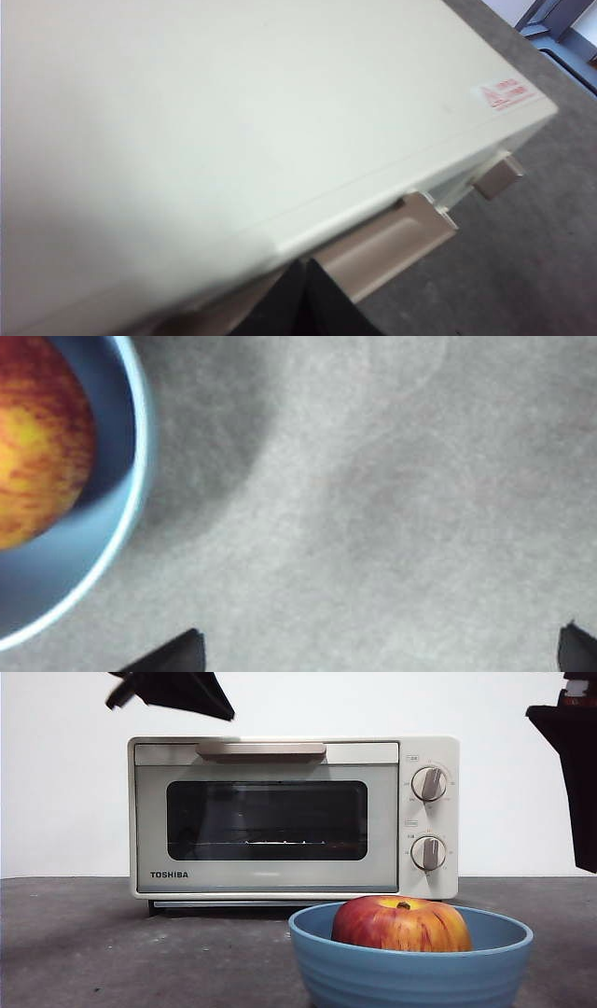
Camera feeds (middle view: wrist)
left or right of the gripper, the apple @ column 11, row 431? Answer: left
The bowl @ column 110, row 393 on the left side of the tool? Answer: Yes
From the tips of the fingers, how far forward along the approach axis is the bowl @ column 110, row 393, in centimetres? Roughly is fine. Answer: 9
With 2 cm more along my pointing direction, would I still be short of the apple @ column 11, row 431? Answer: Yes
